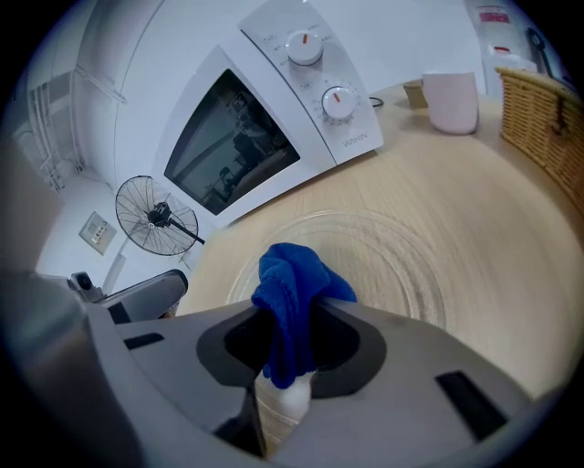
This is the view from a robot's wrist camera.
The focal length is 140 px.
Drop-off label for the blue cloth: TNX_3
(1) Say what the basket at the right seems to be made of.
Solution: Woven wicker or rattan.
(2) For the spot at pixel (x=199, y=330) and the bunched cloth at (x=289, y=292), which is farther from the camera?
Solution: the bunched cloth at (x=289, y=292)
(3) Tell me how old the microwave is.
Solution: The photo can't show how old the microwave is.
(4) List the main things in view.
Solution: There is a white microwave, a blue cloth held in a gripper, a clear round glass plate, a pale cup, a woven basket and a black fan.
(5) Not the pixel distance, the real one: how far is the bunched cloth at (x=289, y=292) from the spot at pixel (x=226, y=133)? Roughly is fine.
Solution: about 23cm
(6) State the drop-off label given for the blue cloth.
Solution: TNX_3
